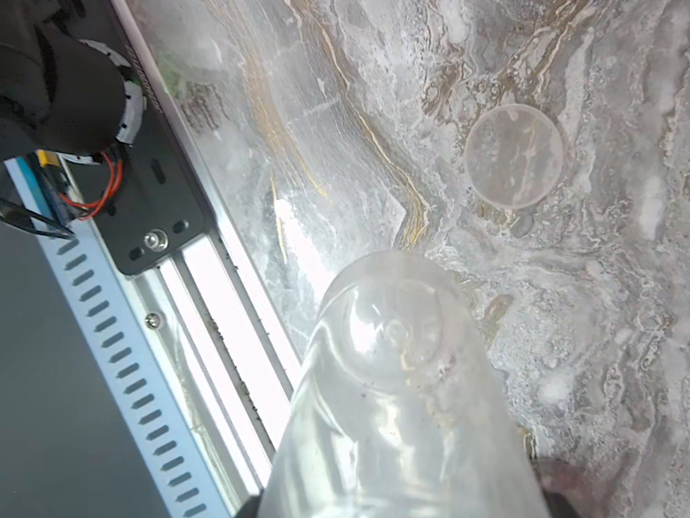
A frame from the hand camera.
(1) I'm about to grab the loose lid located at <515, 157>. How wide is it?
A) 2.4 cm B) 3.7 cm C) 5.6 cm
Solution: C) 5.6 cm
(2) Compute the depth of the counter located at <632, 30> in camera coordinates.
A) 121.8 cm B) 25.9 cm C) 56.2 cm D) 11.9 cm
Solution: B) 25.9 cm
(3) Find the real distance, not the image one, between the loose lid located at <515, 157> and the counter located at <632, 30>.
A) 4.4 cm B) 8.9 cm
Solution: B) 8.9 cm
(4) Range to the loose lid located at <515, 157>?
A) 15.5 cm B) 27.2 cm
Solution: B) 27.2 cm
